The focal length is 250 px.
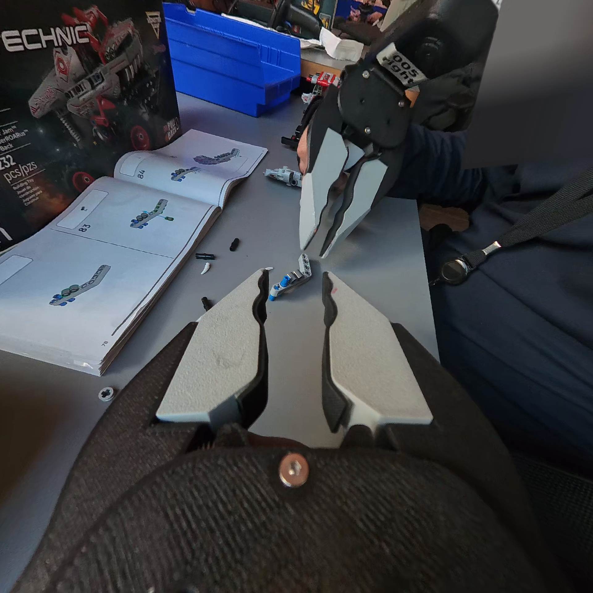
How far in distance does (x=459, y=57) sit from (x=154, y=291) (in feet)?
0.840

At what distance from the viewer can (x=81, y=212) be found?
9.23 inches

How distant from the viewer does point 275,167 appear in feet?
1.226

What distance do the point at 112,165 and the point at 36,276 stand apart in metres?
0.153

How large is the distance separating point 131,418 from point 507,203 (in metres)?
0.418

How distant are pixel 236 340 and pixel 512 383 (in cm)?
30.0

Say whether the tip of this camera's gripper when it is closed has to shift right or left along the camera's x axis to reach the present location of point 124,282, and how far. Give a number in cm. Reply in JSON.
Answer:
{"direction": "left", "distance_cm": 13.6}

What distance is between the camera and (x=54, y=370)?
0.509 feet

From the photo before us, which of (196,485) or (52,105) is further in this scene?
(52,105)

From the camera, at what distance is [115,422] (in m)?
0.062

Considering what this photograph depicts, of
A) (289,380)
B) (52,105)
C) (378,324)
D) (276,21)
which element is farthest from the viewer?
(276,21)

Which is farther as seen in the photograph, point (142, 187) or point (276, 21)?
point (276, 21)

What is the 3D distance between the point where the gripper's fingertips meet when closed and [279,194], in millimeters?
214

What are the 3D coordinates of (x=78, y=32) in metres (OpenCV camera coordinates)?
(-0.179, -0.217, 0.204)

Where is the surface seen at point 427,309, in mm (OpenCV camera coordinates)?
(129, 13, 245)

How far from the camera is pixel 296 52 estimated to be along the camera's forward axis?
0.544 metres

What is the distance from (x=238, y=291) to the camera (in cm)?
11.1

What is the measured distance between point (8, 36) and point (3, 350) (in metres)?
0.207

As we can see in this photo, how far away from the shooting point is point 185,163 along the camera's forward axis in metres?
0.308

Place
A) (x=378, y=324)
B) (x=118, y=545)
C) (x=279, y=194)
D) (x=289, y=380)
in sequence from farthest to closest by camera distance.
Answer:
1. (x=279, y=194)
2. (x=289, y=380)
3. (x=378, y=324)
4. (x=118, y=545)

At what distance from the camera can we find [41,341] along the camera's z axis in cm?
15.8

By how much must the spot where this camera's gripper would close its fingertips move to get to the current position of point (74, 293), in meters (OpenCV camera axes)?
(-0.165, 0.013, 0.033)

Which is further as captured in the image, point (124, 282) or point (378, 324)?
point (124, 282)

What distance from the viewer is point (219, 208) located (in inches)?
10.80

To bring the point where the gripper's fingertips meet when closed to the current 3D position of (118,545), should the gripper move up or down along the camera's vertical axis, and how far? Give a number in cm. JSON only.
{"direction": "down", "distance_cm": 5.6}

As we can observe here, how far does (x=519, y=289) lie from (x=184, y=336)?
12.19 inches

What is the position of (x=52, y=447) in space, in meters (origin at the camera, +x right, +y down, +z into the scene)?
(-0.130, 0.080, 0.132)
